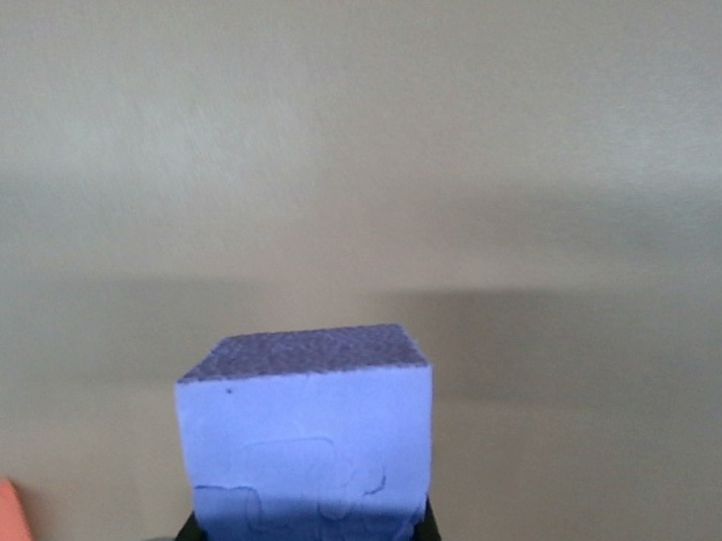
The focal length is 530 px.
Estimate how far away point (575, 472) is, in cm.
33.4
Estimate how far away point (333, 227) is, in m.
0.303
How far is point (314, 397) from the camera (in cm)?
12.1
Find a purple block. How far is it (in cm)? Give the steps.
Location: (305, 424)
Edge pixels: (191, 481), (428, 463)
Size in pixels = sqrt((428 - 191)^2 + (481 - 463)^2) = 238 px
Physical size: about 5.6 cm
Depth = focal length * physical size / size in pixels = 530 * 5.6 / 238 = 12.5 cm
